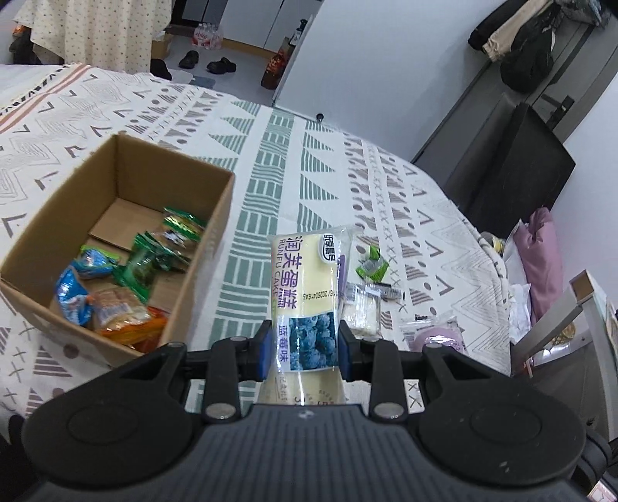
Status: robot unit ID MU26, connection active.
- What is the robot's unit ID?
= MU26
- How much further away from here is the blueberry cake pack at [306, 293] than pixel [162, 387] (m)? Number only.
= 0.081
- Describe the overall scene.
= A black gripper reaches over a table covered with a patterned white and green cloth, with a long clear-and-white package between its jaws. An open cardboard box holding colorful wrapped items sits on the left, and a few small packages lie on the right. Shoes on the floor, a pale door and hanging bags can be seen in the background.
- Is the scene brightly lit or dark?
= Brightly lit.
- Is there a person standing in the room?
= No, nobody is visible.
